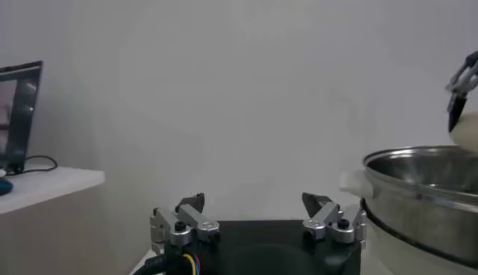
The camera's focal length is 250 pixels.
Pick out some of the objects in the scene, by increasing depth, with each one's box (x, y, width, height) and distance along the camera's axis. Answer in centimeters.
stainless steel pot: [364, 146, 114, 122], 25.6 cm
black computer mouse: [0, 178, 13, 18], 35.6 cm
black monitor: [0, 61, 43, 112], 59.8 cm

